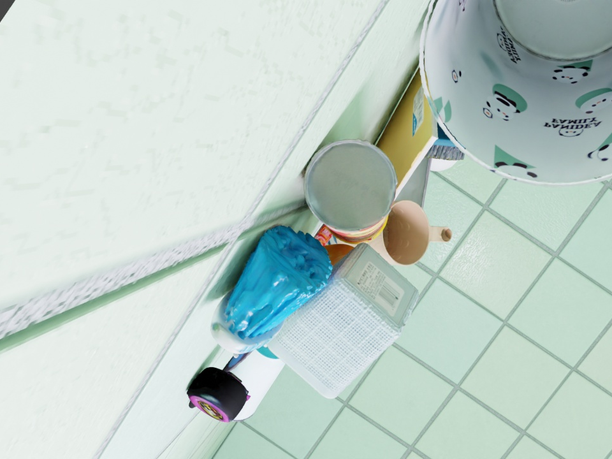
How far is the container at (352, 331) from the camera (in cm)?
55.4
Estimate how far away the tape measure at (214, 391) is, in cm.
59.3
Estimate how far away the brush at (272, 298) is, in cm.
53.4
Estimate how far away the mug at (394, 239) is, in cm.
79.0
